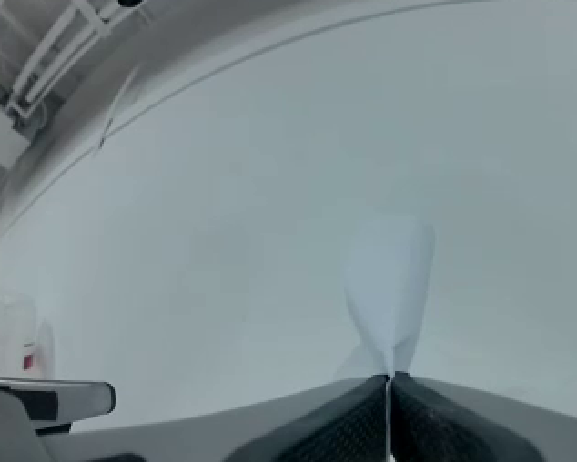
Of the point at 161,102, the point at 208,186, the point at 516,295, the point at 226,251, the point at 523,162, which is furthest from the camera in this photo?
the point at 161,102

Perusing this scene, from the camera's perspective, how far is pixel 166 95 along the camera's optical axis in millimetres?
1157

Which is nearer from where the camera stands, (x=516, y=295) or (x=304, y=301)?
(x=516, y=295)

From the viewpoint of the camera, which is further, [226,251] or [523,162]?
[226,251]

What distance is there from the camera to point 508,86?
1.389 feet

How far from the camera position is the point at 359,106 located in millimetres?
597

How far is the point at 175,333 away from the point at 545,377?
0.691 meters

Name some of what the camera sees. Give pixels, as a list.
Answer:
- sheet [388,299]

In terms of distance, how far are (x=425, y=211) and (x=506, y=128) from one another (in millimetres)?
251

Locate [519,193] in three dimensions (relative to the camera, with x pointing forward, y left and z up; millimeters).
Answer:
(341, -373, 67)

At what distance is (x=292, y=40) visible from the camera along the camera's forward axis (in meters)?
0.888

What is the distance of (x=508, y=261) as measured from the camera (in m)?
0.317

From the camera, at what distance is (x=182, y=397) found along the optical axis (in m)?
0.537

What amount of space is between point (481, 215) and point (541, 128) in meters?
0.243

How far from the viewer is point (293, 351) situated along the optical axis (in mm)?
449

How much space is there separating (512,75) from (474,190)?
1.124ft

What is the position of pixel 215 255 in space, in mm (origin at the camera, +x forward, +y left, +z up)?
(625, 158, -52)

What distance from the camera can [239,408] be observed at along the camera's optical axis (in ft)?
1.517
